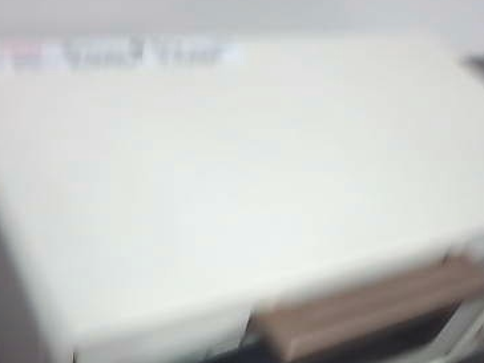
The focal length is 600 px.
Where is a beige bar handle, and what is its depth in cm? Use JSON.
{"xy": [302, 330], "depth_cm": 24.7}
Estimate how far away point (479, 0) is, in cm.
82.4
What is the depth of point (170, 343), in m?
0.239
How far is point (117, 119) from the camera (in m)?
0.293
